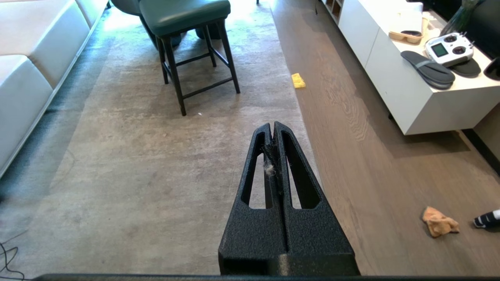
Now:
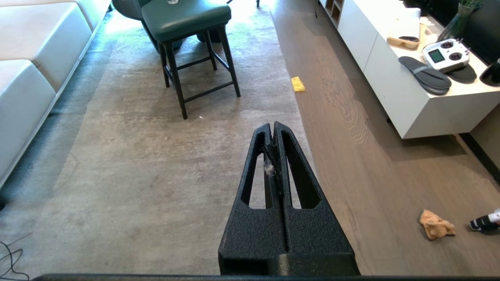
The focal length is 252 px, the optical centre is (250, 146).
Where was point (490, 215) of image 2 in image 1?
[495, 212]
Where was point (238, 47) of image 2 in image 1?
[238, 44]
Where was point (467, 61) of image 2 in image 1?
[471, 54]
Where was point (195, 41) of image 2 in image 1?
[195, 38]
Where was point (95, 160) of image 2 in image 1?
[92, 157]
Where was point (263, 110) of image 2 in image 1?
[263, 107]
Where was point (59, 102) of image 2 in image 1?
[56, 99]
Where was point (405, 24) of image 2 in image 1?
[407, 18]
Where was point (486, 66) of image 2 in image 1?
[490, 60]
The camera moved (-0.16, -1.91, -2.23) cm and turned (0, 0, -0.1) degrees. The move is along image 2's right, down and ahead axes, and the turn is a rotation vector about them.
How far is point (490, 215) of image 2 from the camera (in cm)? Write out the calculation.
In image 1: (495, 212)
Lens distortion: small
Without the rotation = (495, 212) rotated by (0, 0, 0.1) degrees = (495, 212)
Disparity in x = 495 - 490 = 5 px, too small to triangulate
Depth ~ 107.1 cm
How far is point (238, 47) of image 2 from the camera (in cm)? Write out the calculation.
In image 1: (238, 44)
Lens distortion: small
Without the rotation = (238, 44) rotated by (0, 0, 0.1) degrees = (238, 44)
Disparity in y = 44 - 47 = -3 px, too small to triangulate
Depth ~ 211.9 cm
